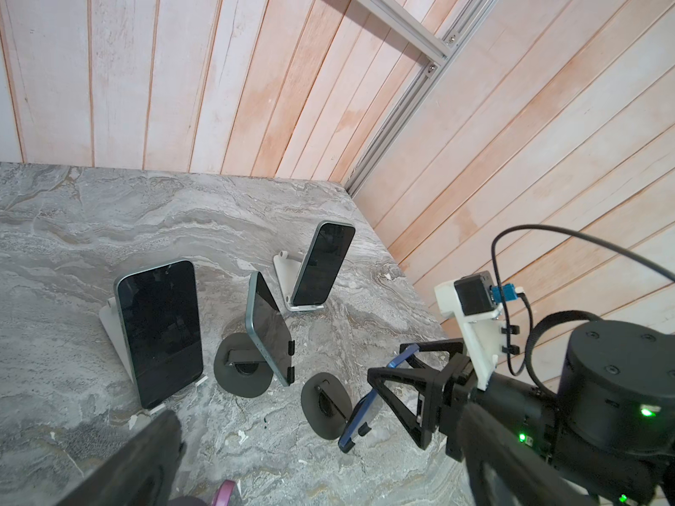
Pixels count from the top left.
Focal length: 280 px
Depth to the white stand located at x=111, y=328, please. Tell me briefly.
Estimated at 309 mm.
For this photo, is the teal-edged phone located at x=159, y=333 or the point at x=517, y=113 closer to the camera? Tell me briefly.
Looks like the teal-edged phone located at x=159, y=333.
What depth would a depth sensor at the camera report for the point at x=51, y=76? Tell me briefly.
It's 335 mm away.
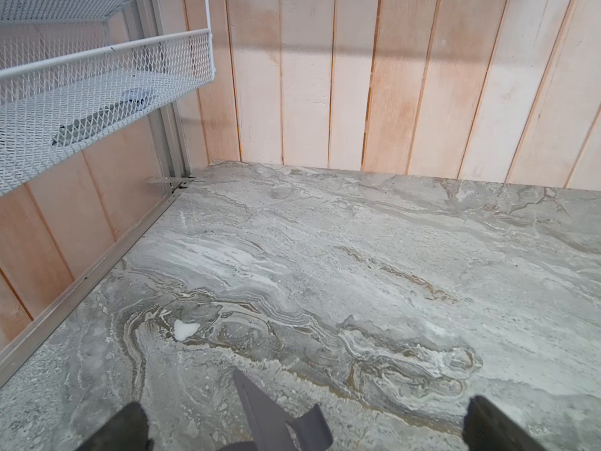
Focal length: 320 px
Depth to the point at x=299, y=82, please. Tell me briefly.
Estimated at 444 mm.
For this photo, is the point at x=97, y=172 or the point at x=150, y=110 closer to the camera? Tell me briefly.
Looks like the point at x=150, y=110.
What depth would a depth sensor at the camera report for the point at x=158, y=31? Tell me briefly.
It's 426 mm away.
